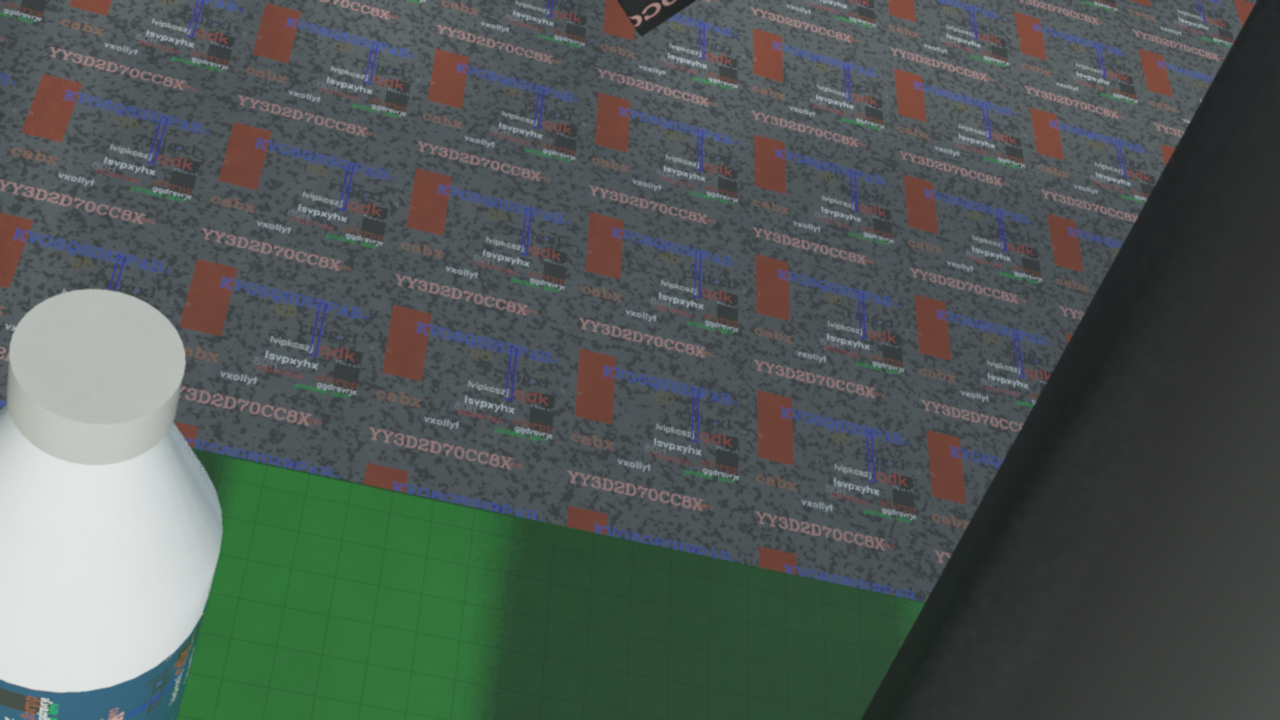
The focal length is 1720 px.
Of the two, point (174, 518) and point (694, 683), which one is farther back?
Point (694, 683)

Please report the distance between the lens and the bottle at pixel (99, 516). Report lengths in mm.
About 318 mm

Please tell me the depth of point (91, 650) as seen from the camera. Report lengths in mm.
About 333 mm

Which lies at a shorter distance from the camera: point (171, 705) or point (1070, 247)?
Point (171, 705)

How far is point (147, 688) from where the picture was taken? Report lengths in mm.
About 360 mm

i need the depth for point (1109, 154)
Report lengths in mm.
About 2031 mm

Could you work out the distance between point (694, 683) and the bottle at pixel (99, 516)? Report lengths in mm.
About 247 mm

